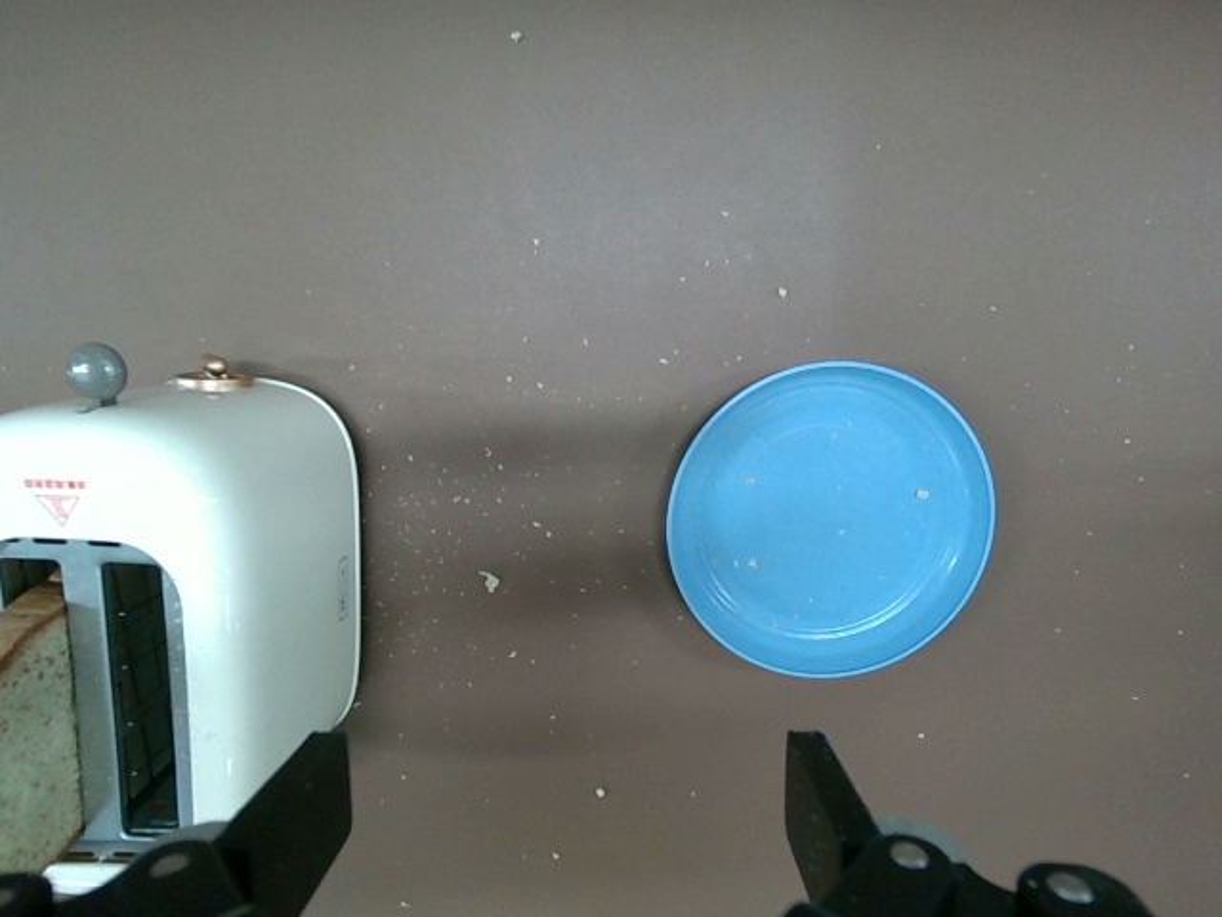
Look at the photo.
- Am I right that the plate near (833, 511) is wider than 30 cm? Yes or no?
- no
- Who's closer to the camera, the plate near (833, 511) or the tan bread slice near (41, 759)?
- the tan bread slice
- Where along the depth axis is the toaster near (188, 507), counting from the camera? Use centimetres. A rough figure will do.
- 30 cm
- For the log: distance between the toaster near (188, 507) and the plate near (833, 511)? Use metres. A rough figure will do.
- 0.35 m
